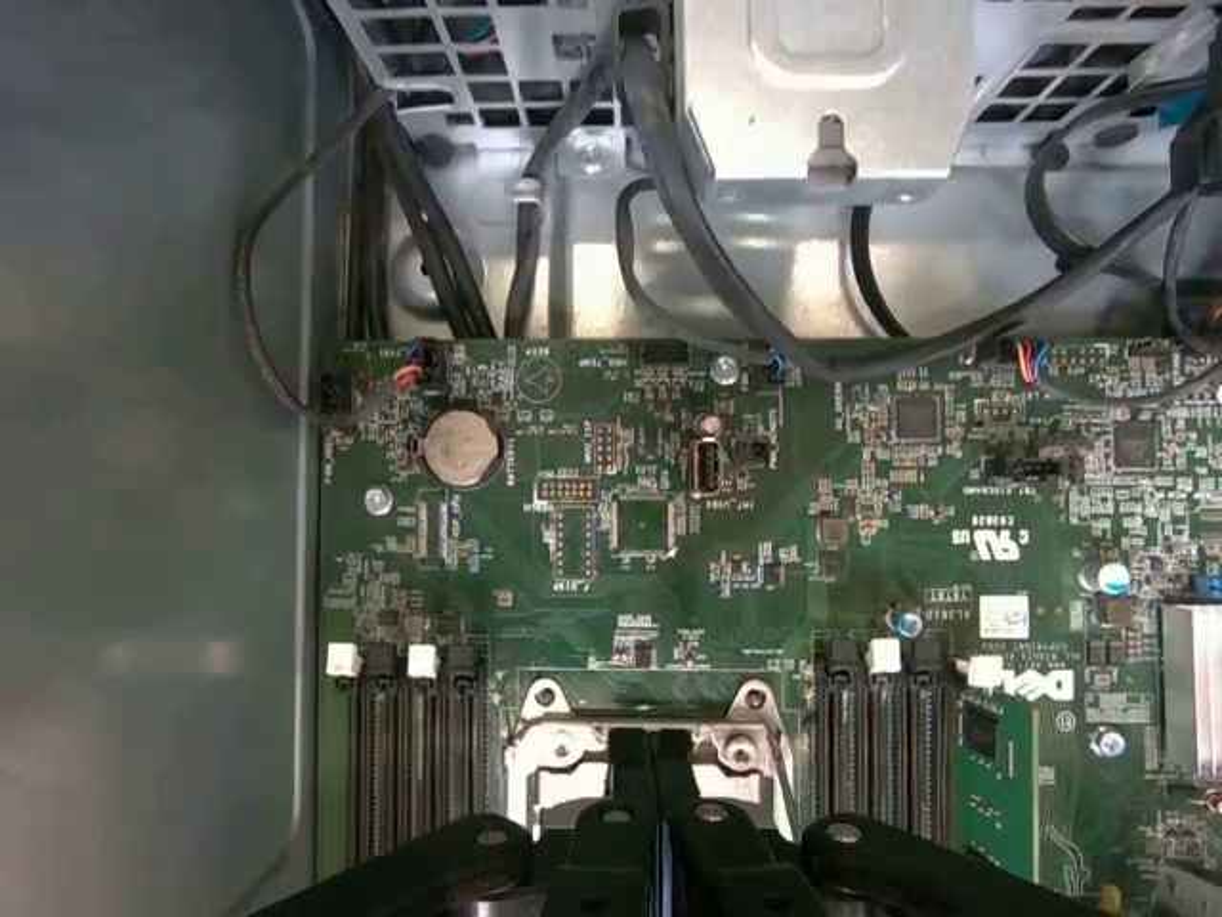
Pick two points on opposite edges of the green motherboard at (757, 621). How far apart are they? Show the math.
Real size ~ 22.8 cm
Opposite edges: (320, 607), (1204, 637)
Size in the image = sqrt((1204 - 320)**2 + (637 - 607)**2) = 885 px
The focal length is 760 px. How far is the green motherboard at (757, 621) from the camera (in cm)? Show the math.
Distance from the camera = focal length * real size / size in the image = 760 * 22.8 / 885 = 19.6 cm
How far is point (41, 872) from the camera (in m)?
0.113
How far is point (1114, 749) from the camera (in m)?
0.196
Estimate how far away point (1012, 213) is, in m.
0.220
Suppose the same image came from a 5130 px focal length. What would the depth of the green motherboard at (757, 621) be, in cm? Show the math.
Distance from the camera = focal length * real size / size in the image = 5130 * 22.8 / 885 = 132.2 cm
